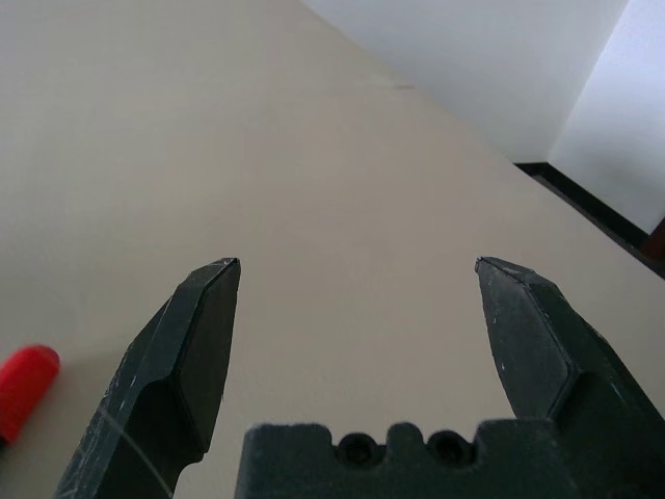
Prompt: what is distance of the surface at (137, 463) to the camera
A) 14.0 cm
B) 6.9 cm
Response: B

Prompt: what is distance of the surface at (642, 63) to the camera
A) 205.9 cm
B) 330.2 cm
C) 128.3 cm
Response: C

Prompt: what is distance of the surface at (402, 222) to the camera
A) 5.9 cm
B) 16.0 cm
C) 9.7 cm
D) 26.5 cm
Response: D

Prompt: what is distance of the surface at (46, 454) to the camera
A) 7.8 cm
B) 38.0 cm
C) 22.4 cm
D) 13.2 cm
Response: D

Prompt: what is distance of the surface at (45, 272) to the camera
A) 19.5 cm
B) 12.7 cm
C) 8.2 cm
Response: A

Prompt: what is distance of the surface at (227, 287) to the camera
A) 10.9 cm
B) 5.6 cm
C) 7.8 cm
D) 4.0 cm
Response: A

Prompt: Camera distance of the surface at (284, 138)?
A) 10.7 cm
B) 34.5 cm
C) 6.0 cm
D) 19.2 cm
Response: B

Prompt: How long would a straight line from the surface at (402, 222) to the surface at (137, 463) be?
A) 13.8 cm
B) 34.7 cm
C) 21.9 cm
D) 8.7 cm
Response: C

